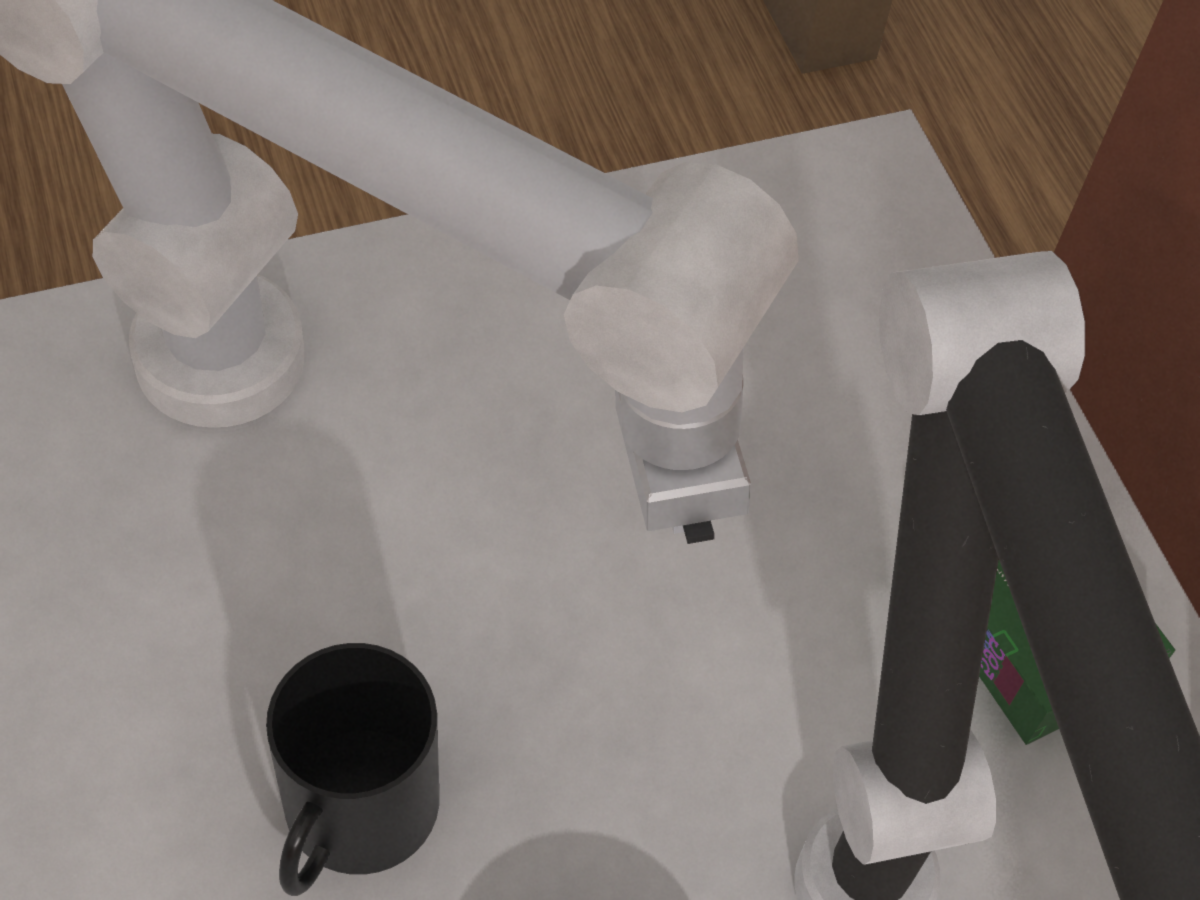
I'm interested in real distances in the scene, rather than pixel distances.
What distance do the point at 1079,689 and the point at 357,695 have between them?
48.6 cm

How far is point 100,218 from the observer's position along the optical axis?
2.27 metres

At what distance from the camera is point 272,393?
1.16 m

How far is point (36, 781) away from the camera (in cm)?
102.9

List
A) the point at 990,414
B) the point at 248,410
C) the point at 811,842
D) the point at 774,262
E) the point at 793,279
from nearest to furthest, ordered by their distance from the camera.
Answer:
the point at 990,414
the point at 774,262
the point at 811,842
the point at 248,410
the point at 793,279

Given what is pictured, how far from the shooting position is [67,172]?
230.9cm

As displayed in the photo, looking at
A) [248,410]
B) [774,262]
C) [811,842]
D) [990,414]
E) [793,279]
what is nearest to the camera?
[990,414]

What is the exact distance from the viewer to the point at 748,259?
86.5cm

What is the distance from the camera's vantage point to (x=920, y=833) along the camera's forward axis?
881 millimetres

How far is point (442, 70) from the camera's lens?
8.042ft

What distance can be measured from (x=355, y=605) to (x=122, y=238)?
0.858ft

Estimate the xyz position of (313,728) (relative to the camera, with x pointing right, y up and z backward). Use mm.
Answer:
(-164, -160, -1025)

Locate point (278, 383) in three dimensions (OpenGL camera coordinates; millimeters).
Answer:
(-209, 43, -1159)

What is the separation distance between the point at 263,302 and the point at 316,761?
0.32 meters

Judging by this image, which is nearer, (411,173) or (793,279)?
(411,173)

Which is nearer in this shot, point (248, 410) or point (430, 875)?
point (430, 875)

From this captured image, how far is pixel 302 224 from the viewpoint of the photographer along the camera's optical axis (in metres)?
2.29

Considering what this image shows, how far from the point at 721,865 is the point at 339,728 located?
0.24 meters

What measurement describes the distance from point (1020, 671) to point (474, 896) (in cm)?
34.5

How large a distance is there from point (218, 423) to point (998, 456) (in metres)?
0.62

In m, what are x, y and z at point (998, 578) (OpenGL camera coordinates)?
(0.243, -0.078, -1.090)

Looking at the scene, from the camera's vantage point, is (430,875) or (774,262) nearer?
(774,262)

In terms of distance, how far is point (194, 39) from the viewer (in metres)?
0.90
